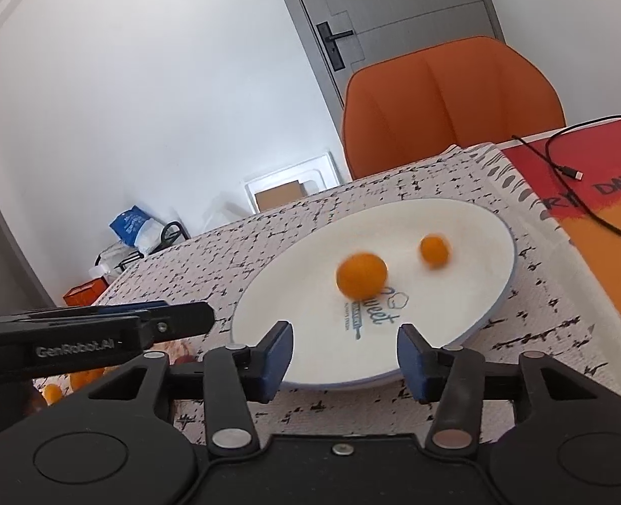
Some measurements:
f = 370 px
1. So how far is the spot at pixel (254, 352) from the white plate at (473, 221), in cm? Don't use digits.
twenty-one centimetres
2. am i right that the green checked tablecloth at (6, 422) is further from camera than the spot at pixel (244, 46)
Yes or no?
not in view
3. Tell me the distance between the spot at pixel (110, 7) and the spot at pixel (463, 121). [cm] Don't use digits.
one hundred eighty-five centimetres
4. In terms of depth, which comes first from the camera: the spot at pixel (95, 438) or the orange chair at (448, 100)?
the spot at pixel (95, 438)
